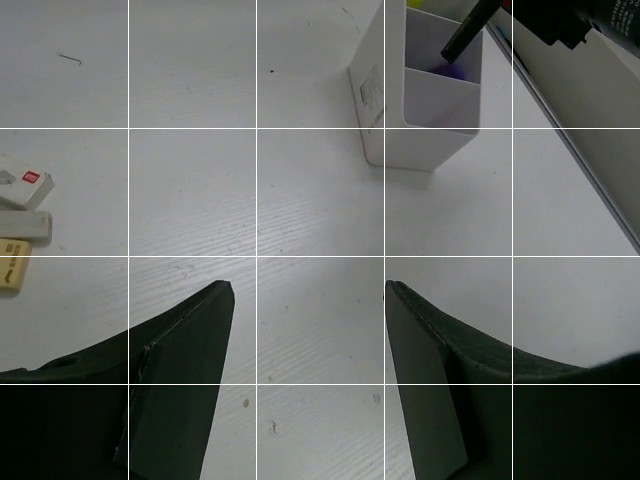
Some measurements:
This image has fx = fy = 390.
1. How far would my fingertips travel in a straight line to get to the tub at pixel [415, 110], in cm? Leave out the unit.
31.8
